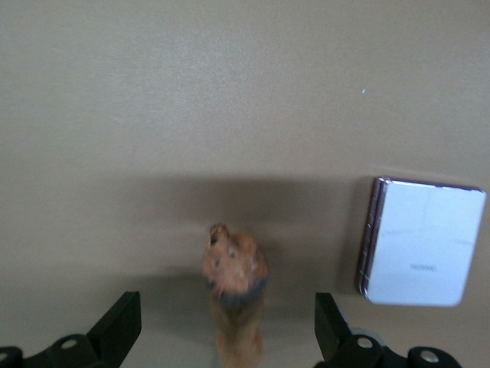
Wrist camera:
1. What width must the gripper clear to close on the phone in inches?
2.9 inches
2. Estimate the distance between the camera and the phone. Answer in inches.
7.7 inches
